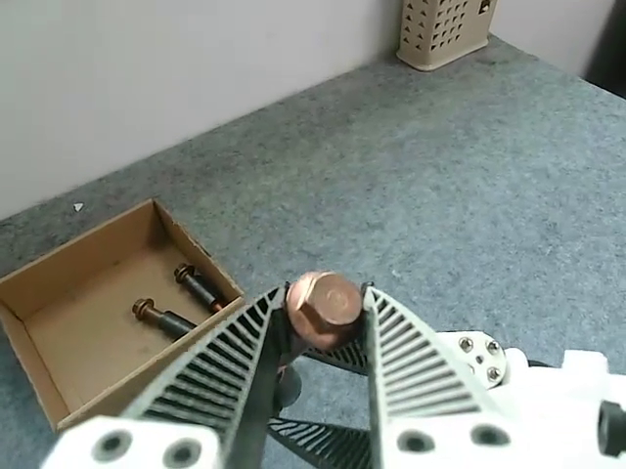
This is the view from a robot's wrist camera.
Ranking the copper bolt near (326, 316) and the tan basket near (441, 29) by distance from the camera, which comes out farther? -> Probably the tan basket.
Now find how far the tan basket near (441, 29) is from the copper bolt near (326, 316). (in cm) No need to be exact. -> Just about 59 centimetres.
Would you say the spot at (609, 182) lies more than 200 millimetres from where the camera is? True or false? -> True.
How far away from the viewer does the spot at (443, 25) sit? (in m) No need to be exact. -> About 0.60 metres from the camera.
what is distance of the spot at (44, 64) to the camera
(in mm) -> Estimated at 412 millimetres.
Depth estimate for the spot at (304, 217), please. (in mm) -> That's 457 millimetres.
